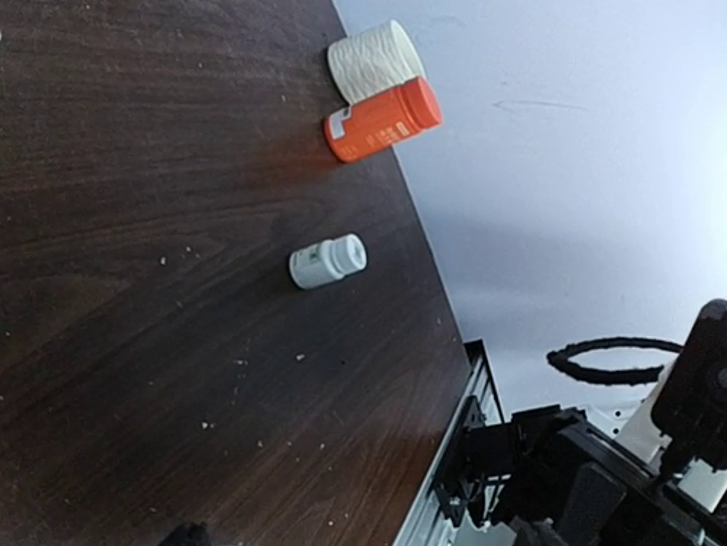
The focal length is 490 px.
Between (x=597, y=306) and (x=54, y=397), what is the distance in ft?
2.208

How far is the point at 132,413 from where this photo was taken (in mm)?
202

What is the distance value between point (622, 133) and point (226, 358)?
586 millimetres

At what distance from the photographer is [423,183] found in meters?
0.706

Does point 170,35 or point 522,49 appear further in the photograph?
point 522,49

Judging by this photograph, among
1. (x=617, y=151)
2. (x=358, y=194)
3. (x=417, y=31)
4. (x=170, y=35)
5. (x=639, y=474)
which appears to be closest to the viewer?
(x=639, y=474)

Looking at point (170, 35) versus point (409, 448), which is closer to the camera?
point (170, 35)

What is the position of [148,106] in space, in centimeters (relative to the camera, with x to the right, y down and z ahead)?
(-12.9, -10.2, 26.5)

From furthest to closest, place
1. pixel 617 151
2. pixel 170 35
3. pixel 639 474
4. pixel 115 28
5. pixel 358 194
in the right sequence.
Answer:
pixel 617 151, pixel 358 194, pixel 170 35, pixel 115 28, pixel 639 474

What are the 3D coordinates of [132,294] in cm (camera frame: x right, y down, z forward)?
(-11.4, 1.0, 22.3)

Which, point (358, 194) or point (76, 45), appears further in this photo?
point (358, 194)

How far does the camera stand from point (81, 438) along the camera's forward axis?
0.175 metres

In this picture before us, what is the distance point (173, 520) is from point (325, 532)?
128 millimetres

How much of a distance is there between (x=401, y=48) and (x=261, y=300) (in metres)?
0.376

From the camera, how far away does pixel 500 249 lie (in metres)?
0.688

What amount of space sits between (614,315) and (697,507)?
0.556 metres

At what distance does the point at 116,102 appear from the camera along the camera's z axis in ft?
0.796

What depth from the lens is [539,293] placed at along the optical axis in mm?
683

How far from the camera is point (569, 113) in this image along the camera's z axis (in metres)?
0.606

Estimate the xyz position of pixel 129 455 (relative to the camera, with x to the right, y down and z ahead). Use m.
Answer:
(-0.106, 0.082, 0.193)

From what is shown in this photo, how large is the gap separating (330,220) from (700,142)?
519 mm

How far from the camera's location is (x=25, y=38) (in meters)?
0.192

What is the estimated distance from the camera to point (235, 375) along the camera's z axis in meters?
0.271
